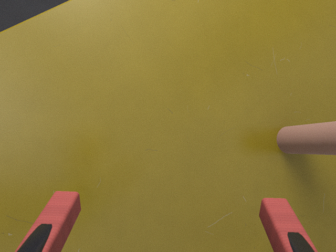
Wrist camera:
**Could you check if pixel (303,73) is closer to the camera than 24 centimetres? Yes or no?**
No

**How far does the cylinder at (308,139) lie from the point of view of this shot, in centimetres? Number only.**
25.5

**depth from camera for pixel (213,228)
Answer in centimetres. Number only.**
27.1

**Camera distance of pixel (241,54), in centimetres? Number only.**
29.4

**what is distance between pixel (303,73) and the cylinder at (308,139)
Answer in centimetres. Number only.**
9.6

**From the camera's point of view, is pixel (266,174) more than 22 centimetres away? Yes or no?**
Yes

